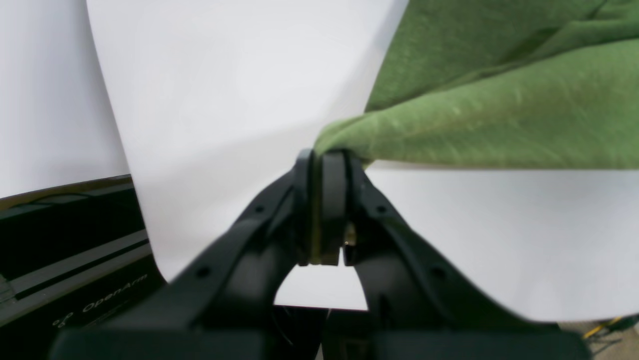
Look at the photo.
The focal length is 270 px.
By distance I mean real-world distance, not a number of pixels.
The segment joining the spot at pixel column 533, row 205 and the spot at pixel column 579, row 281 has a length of 5.5 cm.
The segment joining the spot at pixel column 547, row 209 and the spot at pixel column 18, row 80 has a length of 58.2 cm.
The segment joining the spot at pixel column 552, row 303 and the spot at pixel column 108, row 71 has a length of 41.0 cm.
